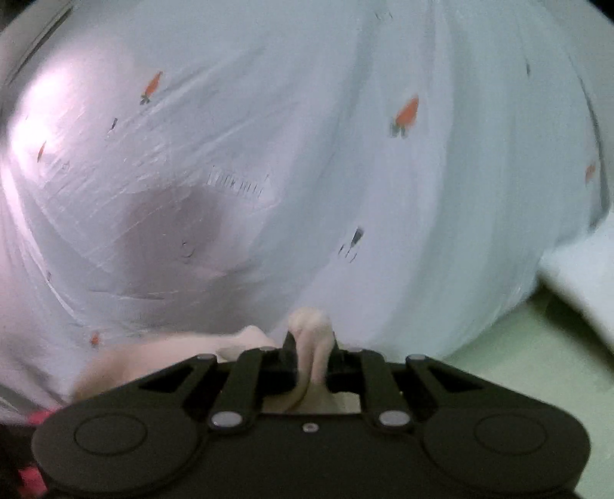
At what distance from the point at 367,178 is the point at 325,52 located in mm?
204

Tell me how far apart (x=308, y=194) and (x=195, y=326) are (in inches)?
12.61

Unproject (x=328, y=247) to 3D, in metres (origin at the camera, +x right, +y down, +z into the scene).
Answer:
(0.025, -0.012, 0.419)

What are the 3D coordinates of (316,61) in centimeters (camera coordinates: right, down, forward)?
(0.7, -28.2, 33.7)

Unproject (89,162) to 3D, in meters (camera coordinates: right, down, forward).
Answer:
(-0.451, -0.188, 0.409)

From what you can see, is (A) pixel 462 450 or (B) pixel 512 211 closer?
(A) pixel 462 450

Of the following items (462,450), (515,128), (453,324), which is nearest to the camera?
(462,450)

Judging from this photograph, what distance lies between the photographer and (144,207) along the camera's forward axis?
428 mm

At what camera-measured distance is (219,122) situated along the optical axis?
1.257 ft

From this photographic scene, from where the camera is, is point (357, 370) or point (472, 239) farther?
point (472, 239)

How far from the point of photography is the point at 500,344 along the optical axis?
433 millimetres

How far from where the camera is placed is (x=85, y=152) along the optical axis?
1.328 ft

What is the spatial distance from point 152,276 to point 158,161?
0.209 m

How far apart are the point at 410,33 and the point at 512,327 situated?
56.6cm

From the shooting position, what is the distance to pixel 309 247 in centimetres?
42.2

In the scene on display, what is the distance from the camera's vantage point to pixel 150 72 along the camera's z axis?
1.185ft

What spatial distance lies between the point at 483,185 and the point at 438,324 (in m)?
0.252

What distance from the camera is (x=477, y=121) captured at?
1.042 feet

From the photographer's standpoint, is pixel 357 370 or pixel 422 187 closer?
pixel 357 370

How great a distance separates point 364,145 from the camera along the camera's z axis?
0.365m

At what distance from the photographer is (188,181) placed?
1.351 ft

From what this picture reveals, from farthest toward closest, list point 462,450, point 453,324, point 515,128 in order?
point 453,324
point 515,128
point 462,450

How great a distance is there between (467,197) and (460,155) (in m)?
0.065
